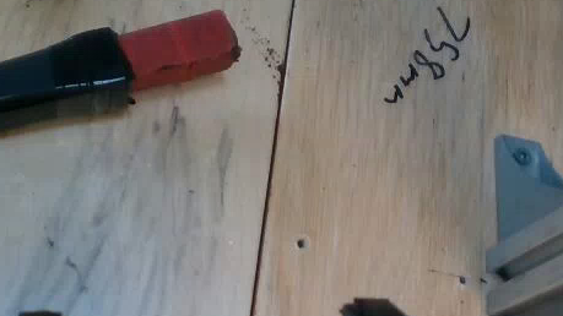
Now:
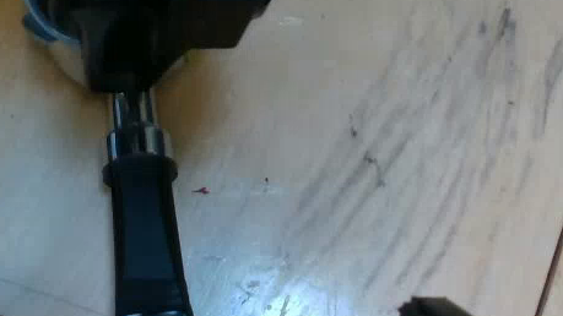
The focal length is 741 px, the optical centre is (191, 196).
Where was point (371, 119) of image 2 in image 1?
[65, 227]
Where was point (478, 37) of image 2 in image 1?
[154, 135]
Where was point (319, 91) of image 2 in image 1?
[11, 207]
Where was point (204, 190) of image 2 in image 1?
out of view
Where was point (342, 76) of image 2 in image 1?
[32, 189]
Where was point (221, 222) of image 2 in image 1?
out of view
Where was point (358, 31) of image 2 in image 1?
[42, 143]
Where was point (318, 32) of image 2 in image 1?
[2, 149]
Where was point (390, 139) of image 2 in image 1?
[87, 243]
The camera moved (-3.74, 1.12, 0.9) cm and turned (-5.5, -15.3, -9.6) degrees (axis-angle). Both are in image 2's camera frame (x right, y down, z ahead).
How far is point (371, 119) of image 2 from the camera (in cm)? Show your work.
In image 1: (65, 227)
Lens distortion: small
With the camera's turn undone = (65, 227) rotated by (5.5, 15.3, 9.6) degrees = (266, 151)
Disparity in x = 266 − 371 = -105 px
Pixels from centre = 266 − 191 = 75 px
Depth = (focal length × move right − pixels from centre × move ahead) / disparity = (741 × (-3.74) − 75 × 0.9) / (-105) = (-2771.34 − 67.5) / (-105) = -2838.84 / (-105) = 27.0 cm
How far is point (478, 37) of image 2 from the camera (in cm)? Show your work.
In image 1: (154, 135)
Lens distortion: small
With the camera's turn undone = (154, 135) rotated by (5.5, 15.3, 9.6) degrees = (372, 72)
Disparity in x = 372 − 478 = -106 px
Pixels from centre = 372 − 191 = 181 px
Depth = (focal length × move right − pixels from centre × move ahead) / disparity = (741 × (-3.74) − 181 × 0.9) / (-106) = (-2771.34 − 162.9) / (-106) = -2934.24 / (-106) = 27.7 cm
